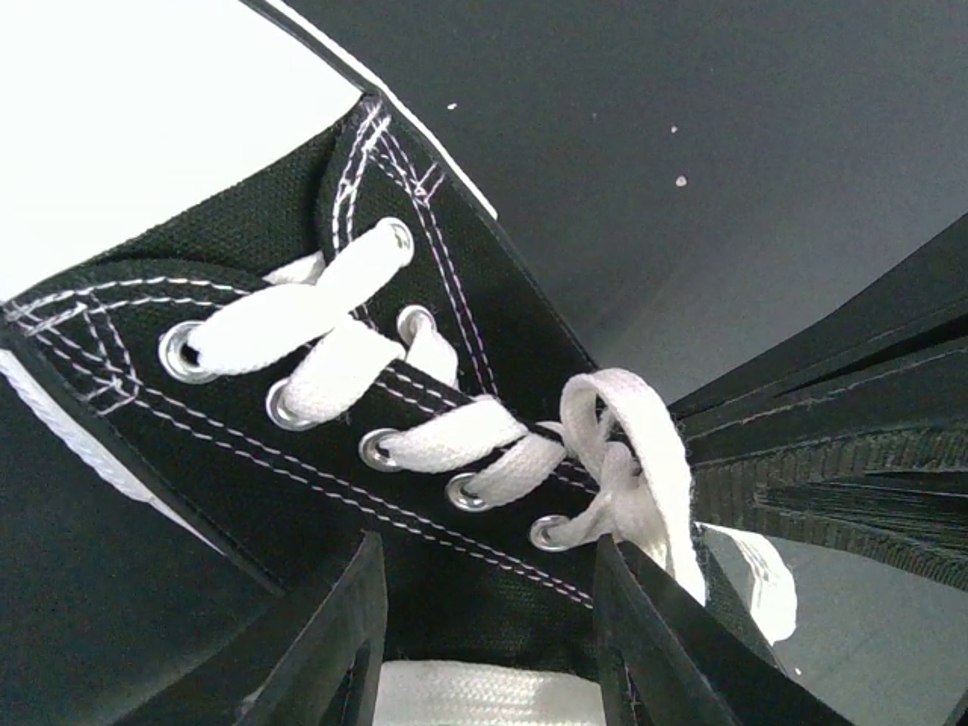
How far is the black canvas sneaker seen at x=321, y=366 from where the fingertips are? ~4.2 cm.
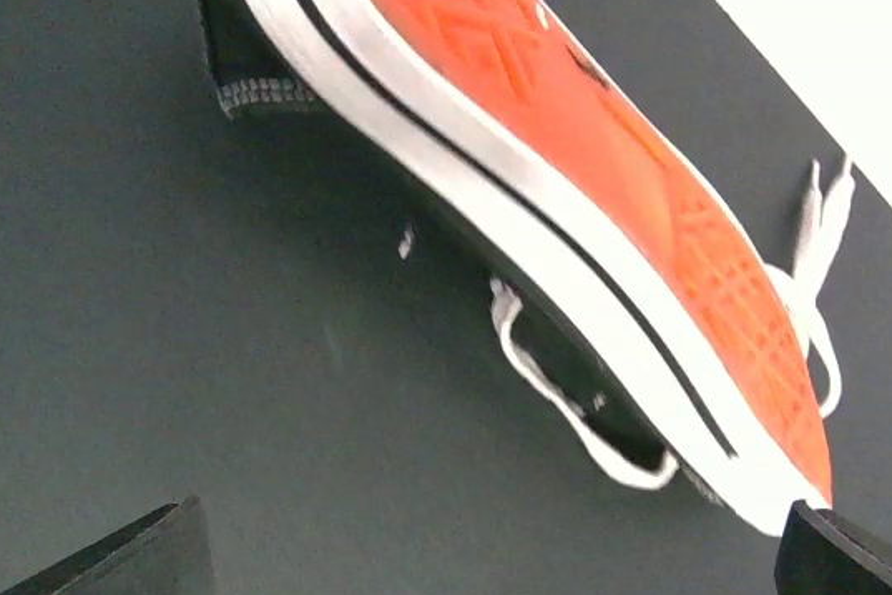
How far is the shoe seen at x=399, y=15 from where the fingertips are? ~9.5 cm.
